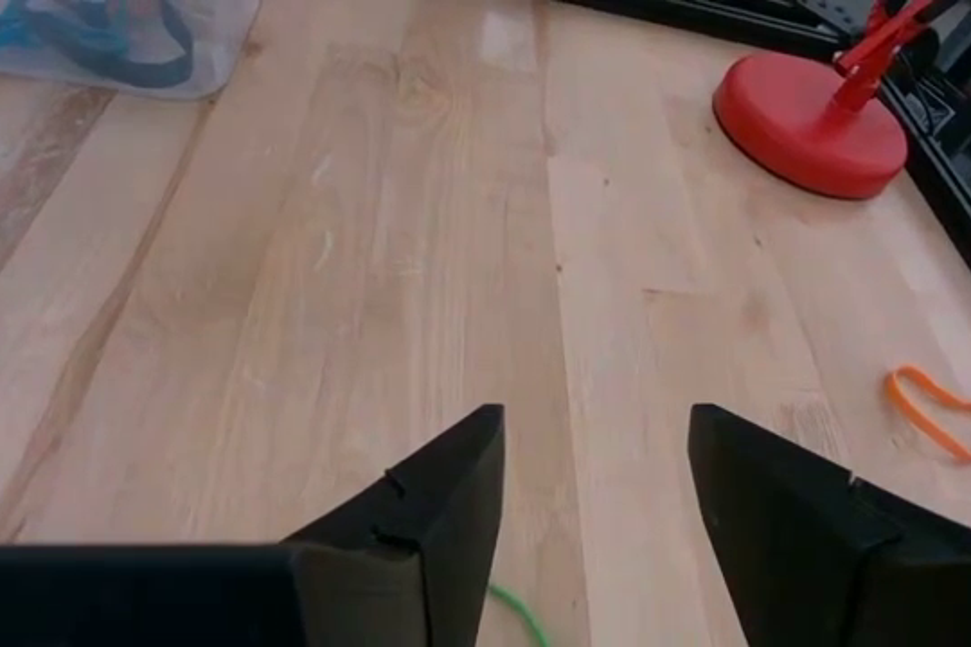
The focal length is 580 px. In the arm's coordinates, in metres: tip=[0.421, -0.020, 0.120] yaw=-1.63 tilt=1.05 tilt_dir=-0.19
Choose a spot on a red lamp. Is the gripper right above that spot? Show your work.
Red lamp: pixel (801, 114)
Spot straight below the gripper: (489, 596)
Offset right in the picture ≈ 0.200 m
Offset up in the picture ≈ 0.323 m
Picture right, in the arm's axes = (cos(yaw), sin(yaw)) = (cos(-1.63), sin(-1.63)) = (-0.059, -0.998)
Picture up, in the arm's axes = (-sin(yaw), cos(yaw)) = (0.998, -0.059)
Move = offset right × picture right + offset up × picture up = 0.200 × (-0.059, -0.998) + 0.323 × (0.998, -0.059) = (0.311, -0.219) m
Target = tip + move = (0.421, -0.020) + (0.311, -0.219) = (0.732, -0.239) m
Distance to move = √(0.311² + (-0.219)²) = 0.380 m
Lined up (within 0.02 m)? 0.380 ≥ 0.02, so no
